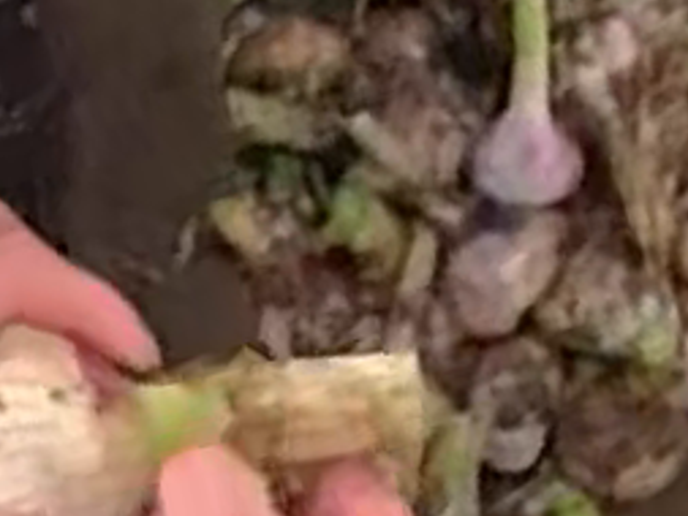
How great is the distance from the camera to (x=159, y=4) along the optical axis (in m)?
0.731

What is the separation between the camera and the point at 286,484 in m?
0.381

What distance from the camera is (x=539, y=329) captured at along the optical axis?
0.712m

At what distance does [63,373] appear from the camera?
358mm

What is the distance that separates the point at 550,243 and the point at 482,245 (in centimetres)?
3.8

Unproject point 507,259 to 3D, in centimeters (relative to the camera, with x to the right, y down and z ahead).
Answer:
(6.4, 0.0, 68.8)

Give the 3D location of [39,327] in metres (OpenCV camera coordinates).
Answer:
(-0.063, 0.014, 0.364)

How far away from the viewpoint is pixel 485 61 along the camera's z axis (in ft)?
2.462

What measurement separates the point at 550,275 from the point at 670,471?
0.317 feet

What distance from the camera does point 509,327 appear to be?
0.702 metres

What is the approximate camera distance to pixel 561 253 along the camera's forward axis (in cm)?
71.5

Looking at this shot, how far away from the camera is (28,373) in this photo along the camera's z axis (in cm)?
35.7

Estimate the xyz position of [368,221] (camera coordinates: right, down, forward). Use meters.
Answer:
(0.009, -0.014, 0.675)

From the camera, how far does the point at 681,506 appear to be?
742 millimetres

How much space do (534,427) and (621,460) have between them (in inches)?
1.62

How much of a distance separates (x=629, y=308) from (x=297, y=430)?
349 mm
